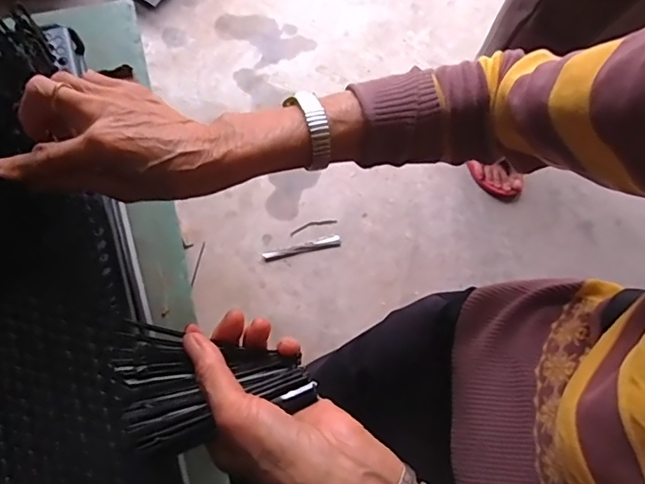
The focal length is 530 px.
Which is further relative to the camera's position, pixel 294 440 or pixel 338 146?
pixel 338 146

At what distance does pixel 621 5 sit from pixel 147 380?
0.92m

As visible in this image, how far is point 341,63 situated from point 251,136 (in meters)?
0.98

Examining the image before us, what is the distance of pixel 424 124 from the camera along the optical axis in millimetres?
398

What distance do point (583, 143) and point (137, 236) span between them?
373 mm

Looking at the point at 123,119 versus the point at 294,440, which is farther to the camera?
the point at 123,119

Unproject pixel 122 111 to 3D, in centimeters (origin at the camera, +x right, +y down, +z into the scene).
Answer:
(-13.3, -8.6, 34.5)

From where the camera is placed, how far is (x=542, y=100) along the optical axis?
0.34m

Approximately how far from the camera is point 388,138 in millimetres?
399

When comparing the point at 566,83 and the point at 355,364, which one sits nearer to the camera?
the point at 566,83

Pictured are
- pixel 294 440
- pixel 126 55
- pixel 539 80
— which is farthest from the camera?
pixel 126 55

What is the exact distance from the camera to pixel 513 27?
0.97m

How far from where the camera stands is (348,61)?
1291 mm

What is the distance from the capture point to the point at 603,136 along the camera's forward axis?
0.31 m

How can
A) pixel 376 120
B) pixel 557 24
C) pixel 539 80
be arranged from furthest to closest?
pixel 557 24 > pixel 376 120 > pixel 539 80

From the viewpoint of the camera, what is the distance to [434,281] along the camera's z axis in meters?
1.12

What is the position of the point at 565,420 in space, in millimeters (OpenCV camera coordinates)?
(149, 110, 329)

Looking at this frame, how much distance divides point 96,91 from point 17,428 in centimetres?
23.7

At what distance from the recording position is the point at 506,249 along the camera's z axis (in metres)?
1.18

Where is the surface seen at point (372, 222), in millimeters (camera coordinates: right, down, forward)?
(115, -46, 1226)

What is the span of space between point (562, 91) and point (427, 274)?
82.2 cm

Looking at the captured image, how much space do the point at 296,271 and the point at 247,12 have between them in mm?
733

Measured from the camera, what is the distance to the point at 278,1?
139.9 cm
